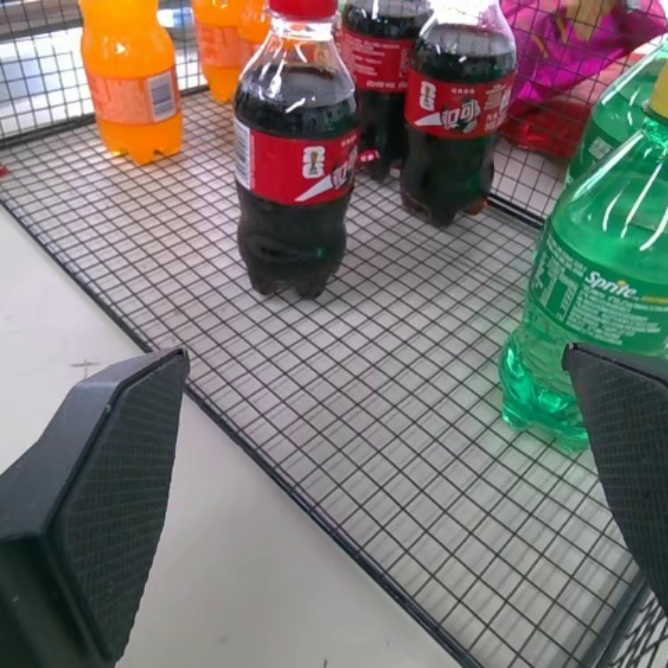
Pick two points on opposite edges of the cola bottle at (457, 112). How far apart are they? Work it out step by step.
True size ≈ 6.1 cm
Opposite edges: (407, 108), (506, 116)
Size in pixels = √((506 − 407)² + (116 − 108)²) = 99 px
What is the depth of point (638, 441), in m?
0.080
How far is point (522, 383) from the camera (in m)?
0.246
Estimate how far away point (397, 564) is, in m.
0.217
